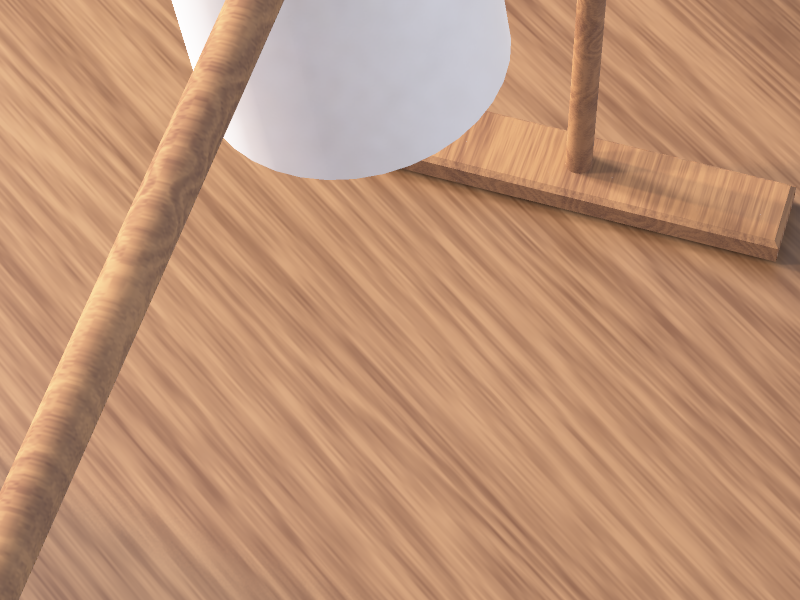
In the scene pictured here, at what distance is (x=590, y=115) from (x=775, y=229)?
81 mm

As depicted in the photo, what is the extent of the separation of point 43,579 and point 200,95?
48.3 centimetres

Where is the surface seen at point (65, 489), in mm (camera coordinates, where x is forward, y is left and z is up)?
(461, 55, -31)

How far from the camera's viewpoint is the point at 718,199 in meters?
1.033

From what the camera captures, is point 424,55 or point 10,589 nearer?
point 10,589

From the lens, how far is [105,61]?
108.7cm

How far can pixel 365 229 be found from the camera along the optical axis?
1041 mm

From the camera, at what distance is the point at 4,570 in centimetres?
44.8

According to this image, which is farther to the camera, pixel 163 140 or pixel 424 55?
pixel 424 55

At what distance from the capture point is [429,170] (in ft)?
3.446

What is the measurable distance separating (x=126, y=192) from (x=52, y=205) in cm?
2.8

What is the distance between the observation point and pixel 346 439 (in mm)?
989

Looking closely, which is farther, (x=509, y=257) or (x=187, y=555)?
(x=509, y=257)

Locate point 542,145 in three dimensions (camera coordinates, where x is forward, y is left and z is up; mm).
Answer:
(1048, -54, 58)

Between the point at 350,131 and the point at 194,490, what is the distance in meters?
0.309

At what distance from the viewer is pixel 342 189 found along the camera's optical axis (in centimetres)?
105.2

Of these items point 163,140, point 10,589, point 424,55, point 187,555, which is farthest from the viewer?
point 187,555

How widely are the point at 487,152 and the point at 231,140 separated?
336 mm

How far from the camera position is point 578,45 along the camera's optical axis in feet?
3.219

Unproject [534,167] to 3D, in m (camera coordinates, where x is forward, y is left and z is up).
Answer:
(1.042, -0.050, 0.049)

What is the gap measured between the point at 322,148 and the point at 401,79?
30 mm

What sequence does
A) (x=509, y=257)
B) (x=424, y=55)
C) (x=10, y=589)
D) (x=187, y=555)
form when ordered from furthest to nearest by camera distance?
1. (x=509, y=257)
2. (x=187, y=555)
3. (x=424, y=55)
4. (x=10, y=589)

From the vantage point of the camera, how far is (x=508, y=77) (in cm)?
108.2
